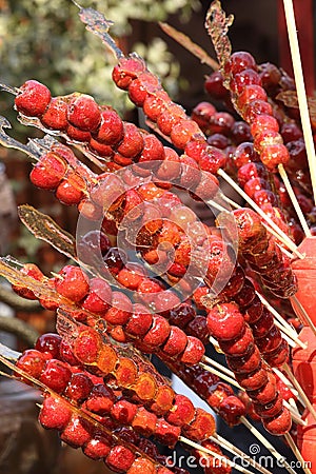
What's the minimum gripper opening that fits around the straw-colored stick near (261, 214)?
4 millimetres.
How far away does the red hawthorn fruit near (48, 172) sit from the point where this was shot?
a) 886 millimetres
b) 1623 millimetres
a) 886 millimetres
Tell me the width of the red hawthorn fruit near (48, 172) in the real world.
27 millimetres.
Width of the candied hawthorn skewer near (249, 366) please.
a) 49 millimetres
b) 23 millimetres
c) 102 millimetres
b) 23 millimetres
